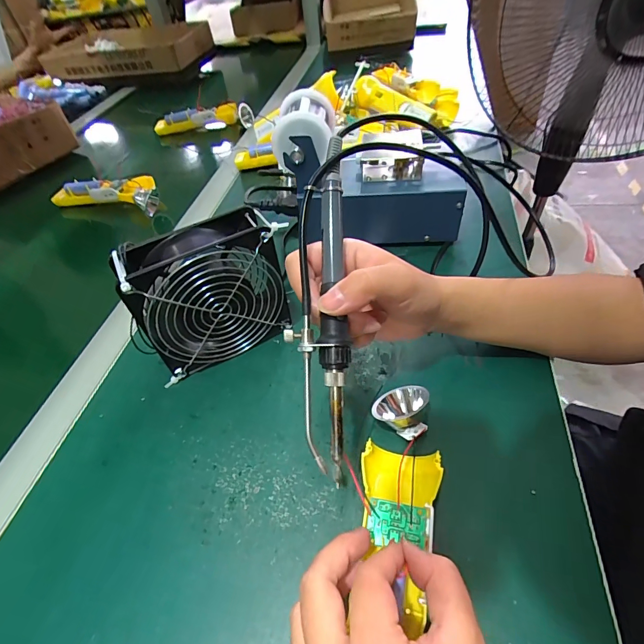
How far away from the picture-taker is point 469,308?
0.902 ft

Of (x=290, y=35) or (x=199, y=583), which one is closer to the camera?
(x=199, y=583)

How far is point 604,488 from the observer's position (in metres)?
0.34

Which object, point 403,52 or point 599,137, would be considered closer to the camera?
point 599,137

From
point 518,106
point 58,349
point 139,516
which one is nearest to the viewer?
point 139,516

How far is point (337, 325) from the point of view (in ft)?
0.74

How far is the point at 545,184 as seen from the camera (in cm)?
73.5

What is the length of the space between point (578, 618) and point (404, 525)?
107 millimetres

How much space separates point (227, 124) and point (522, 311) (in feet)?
2.17

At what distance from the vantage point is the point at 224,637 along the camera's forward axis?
223 millimetres

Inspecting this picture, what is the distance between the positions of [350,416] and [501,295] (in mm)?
151

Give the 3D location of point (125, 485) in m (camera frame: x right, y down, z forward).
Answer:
(-0.151, 0.126, 0.289)

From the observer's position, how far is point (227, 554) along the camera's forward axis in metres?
0.25

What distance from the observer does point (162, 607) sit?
23.6 cm

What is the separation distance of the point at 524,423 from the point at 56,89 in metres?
1.15

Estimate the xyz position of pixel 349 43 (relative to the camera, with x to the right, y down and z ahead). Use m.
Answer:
(0.067, -0.669, 0.901)

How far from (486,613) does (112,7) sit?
152.1 cm

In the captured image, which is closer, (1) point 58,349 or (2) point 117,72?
(1) point 58,349

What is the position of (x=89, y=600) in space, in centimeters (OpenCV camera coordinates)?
(-15.0, 18.0, 24.2)

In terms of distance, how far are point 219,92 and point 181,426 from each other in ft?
3.58

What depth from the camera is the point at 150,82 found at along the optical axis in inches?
35.55

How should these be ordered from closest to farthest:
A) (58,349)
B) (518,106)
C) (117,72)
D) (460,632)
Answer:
(460,632) → (518,106) → (58,349) → (117,72)

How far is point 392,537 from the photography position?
0.23 meters
